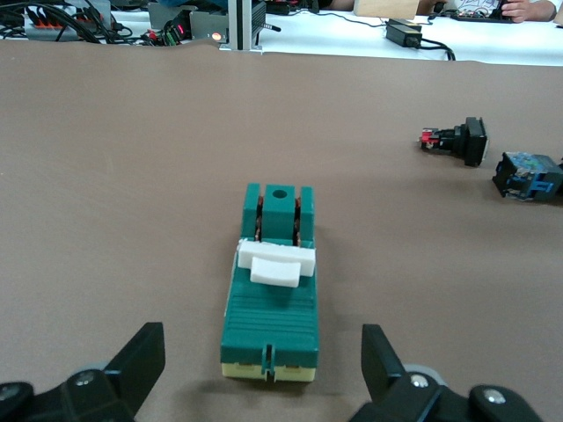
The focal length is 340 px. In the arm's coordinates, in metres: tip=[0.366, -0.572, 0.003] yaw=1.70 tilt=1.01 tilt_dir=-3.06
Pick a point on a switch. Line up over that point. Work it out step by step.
Switch: at (273, 308)
Spot straight below the gripper: (262, 343)
Offset right in the picture ≈ 0.004 m
Offset up in the picture ≈ 0.007 m
Picture right, in the arm's axes = (cos(yaw), sin(yaw)) = (cos(1.70), sin(1.70)) = (-0.129, 0.992)
Picture up, in the arm's axes = (-sin(yaw), cos(yaw)) = (-0.992, -0.129)
Move = offset right · picture right + offset up · picture up = 0.004 · (-0.129, 0.992) + 0.007 · (-0.992, -0.129) = (-0.007, 0.003) m
Target = tip + move = (0.366, -0.572) + (-0.007, 0.003) = (0.359, -0.569) m
Distance to move = √((-0.007)² + 0.003²) = 0.008 m
Lined up already (within 0.02 m)? 0.008 < 0.02, so yes
